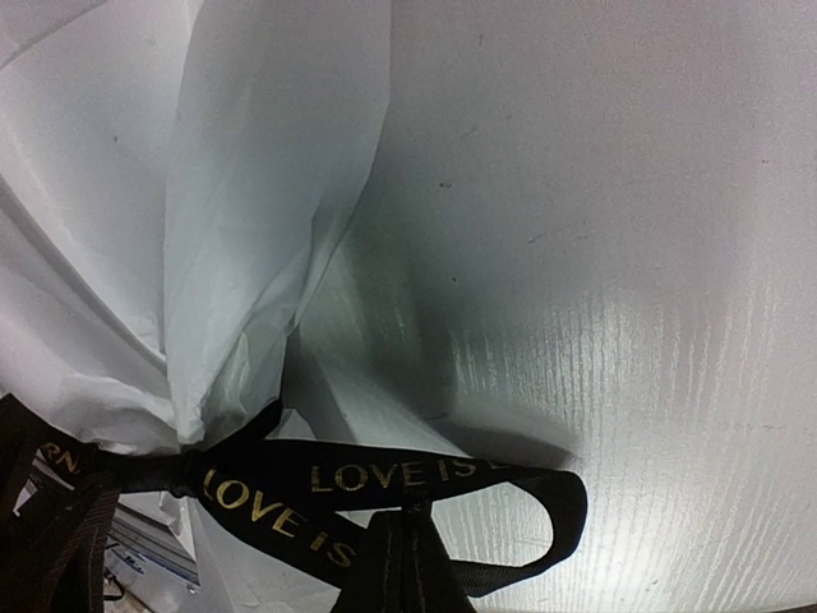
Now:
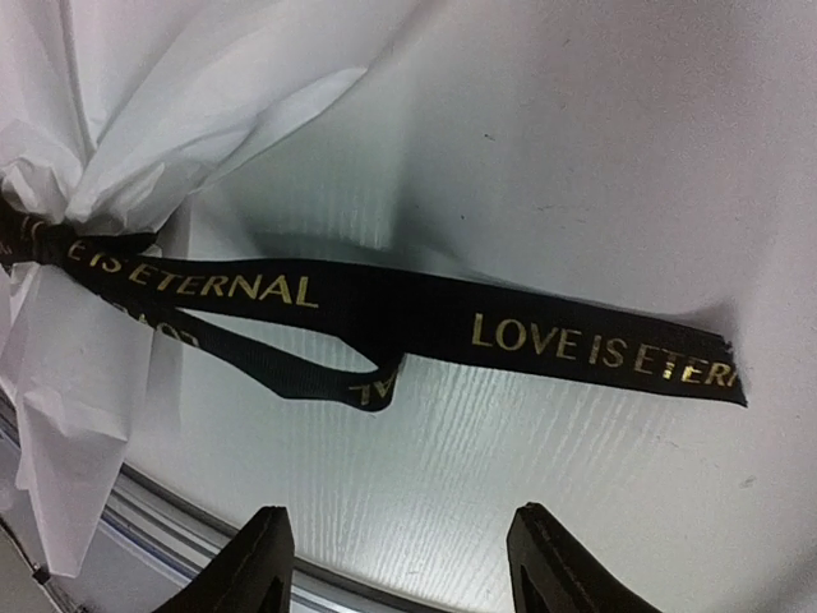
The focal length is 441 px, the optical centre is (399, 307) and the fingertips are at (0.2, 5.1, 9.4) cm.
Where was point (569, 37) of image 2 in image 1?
[481, 31]
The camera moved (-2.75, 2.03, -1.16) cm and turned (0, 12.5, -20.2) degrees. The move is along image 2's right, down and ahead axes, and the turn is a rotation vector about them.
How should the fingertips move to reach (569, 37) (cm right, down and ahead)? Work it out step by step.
Same point in image 1: (481, 31)
Lens distortion: too large to triangulate
Depth: about 10.1 cm
Right of the camera: about 4.8 cm
Down from the camera: about -7.5 cm
From the fingertips = (right, down, depth) - fingertips = (4.8, -7.5, 10.1) - (0.2, 5.1, 9.4) = (4.6, -12.6, 0.7) cm
Between the fingers? no
